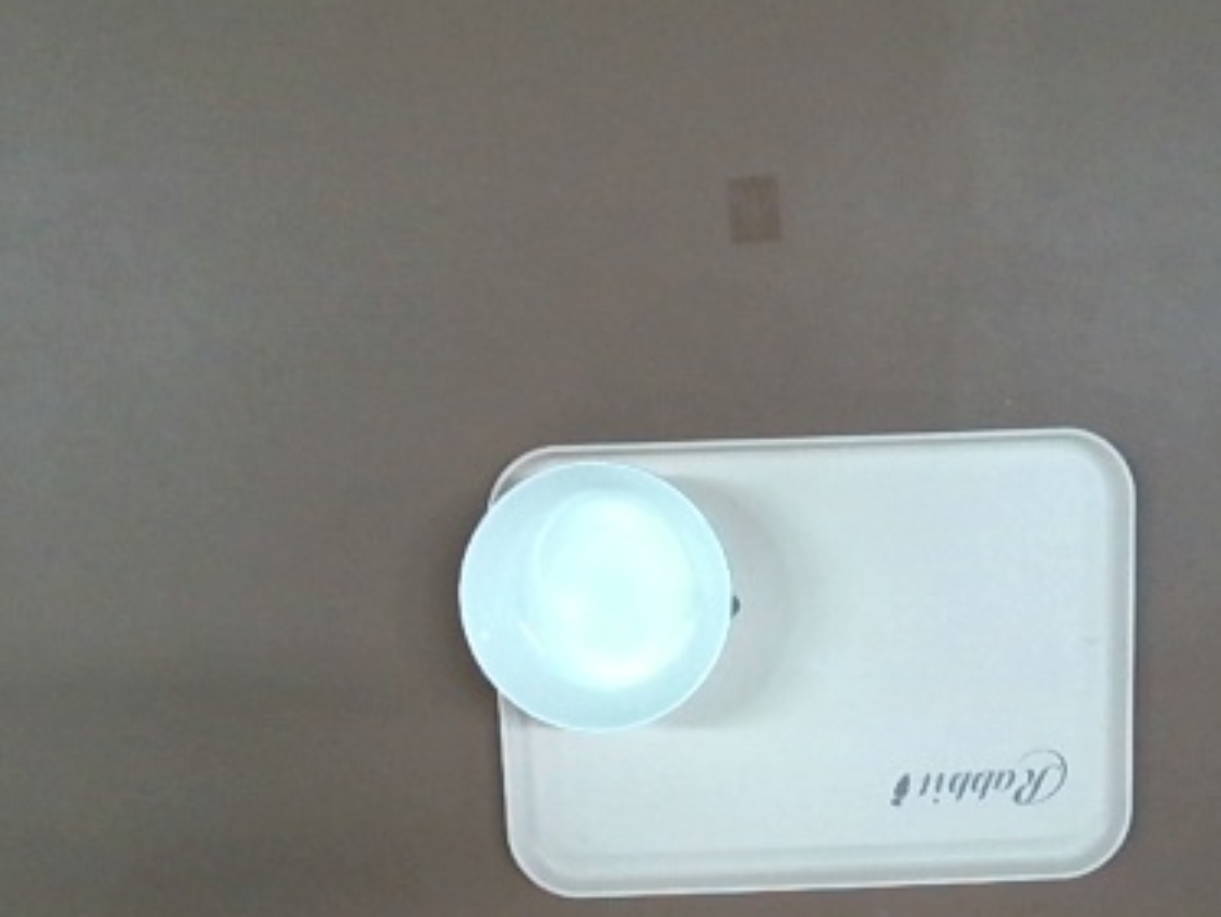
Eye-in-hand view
need width of the white bowl roughly 12.1 cm
